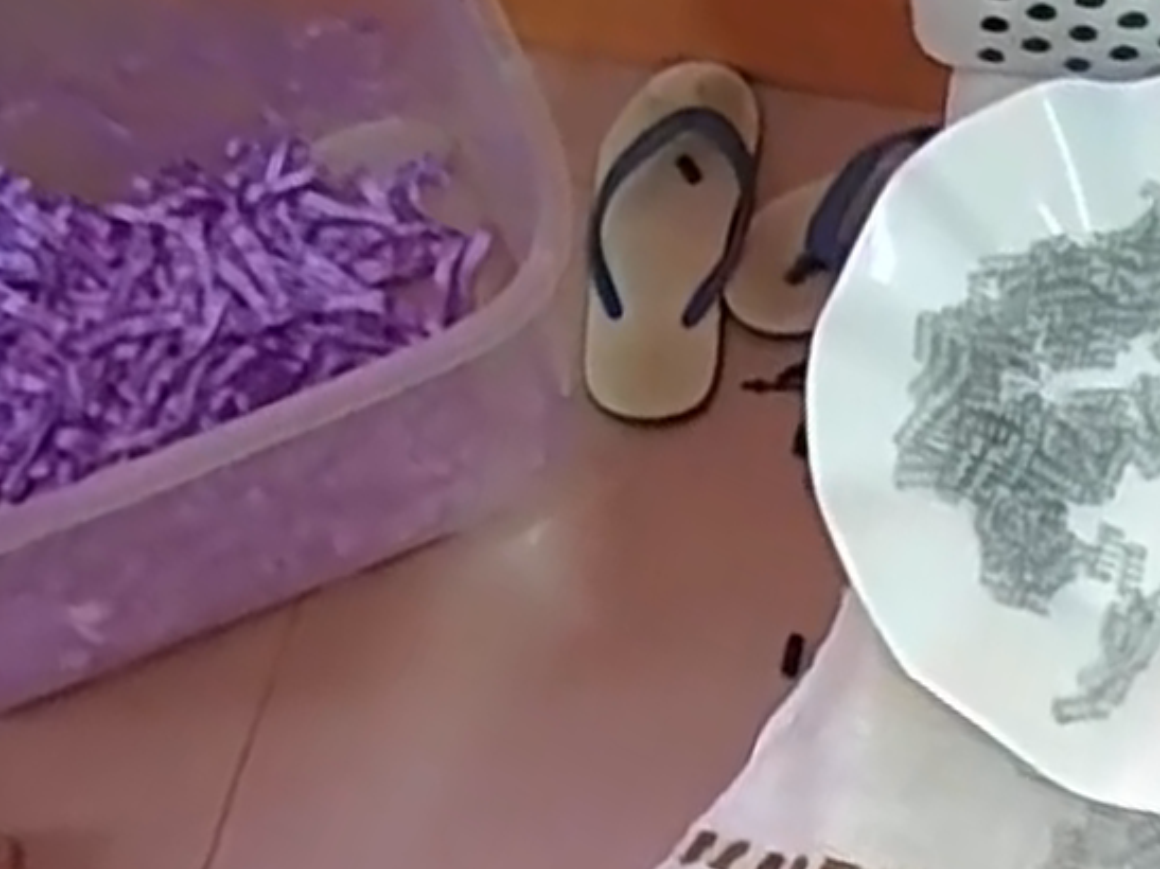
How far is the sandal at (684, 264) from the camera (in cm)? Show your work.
Edge pixels: (691, 60), (642, 422)
Actual size ≈ 21.8 cm
Size in pixels = √((691 − 642)² + (422 − 60)²) = 365 px
Focal length ≈ 1660 px
Depth = focal length × actual size ÷ size in pixels = 1660 × 21.8 ÷ 365 = 99.1 cm
